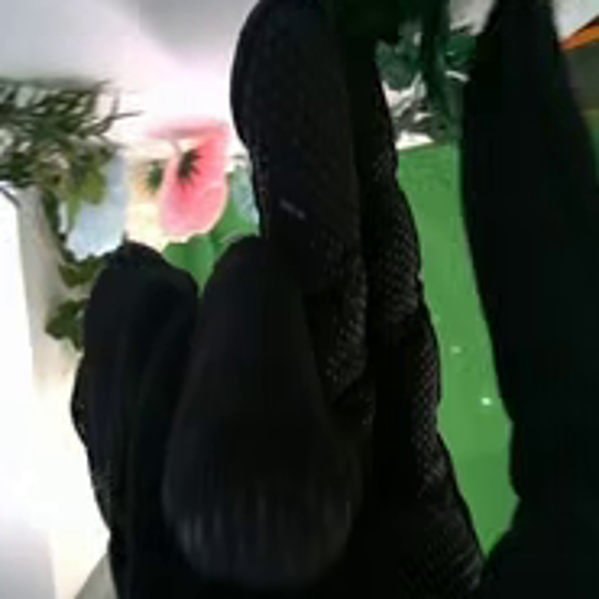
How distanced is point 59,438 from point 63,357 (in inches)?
13.03

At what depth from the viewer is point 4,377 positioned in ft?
8.132

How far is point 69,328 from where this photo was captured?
8.657ft

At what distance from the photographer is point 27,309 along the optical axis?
7.960 ft

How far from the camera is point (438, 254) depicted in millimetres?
1242

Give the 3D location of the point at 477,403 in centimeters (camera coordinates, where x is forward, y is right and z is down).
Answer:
(128.4, 62.5, 20.5)

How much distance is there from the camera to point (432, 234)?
1.238 meters

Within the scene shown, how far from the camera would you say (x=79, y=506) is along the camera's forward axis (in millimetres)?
2789

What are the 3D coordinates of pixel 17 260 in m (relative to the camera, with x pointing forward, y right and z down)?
(2.404, -1.876, -0.145)

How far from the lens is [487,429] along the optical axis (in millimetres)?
1292

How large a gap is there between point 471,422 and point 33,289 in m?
2.703

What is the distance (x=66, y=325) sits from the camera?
2.628m

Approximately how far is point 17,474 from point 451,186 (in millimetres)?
2952

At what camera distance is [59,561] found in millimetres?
2648

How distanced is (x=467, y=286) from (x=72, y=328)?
103.65 inches

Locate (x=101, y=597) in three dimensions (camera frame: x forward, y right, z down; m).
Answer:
(2.948, -1.601, 1.358)
